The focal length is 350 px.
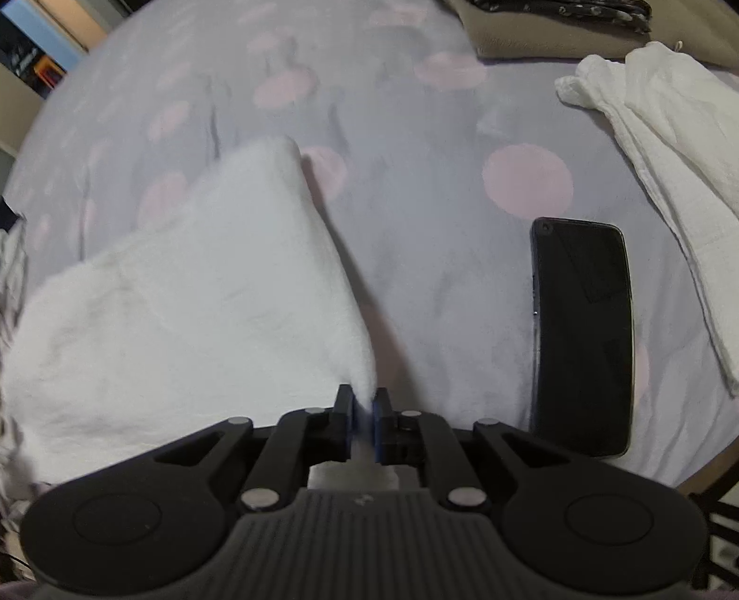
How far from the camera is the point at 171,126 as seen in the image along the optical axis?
0.35 meters

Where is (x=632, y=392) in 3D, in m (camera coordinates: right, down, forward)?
(0.163, 0.056, 0.166)

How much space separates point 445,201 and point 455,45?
20.0 centimetres

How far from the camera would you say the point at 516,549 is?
1.63 inches

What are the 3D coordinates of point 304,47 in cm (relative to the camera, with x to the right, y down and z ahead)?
(-7.7, -30.3, 33.3)

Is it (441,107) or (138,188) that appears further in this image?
(138,188)

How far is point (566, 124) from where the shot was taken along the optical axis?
22.5 centimetres

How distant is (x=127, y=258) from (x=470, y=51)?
1.209ft

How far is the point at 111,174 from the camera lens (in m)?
0.36

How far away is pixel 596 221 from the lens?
20.3 cm

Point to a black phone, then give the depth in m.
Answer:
(582,333), 0.183 m

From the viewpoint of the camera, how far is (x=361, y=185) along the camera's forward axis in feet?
0.82

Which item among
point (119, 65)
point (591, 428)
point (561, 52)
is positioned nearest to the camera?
point (591, 428)

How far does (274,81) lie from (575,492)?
0.42 m

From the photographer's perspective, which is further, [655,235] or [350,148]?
[350,148]

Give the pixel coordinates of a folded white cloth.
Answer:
[667, 160]

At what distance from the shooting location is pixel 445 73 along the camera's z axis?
0.27m

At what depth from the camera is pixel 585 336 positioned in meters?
0.18

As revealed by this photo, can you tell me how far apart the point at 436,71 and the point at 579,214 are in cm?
18.5
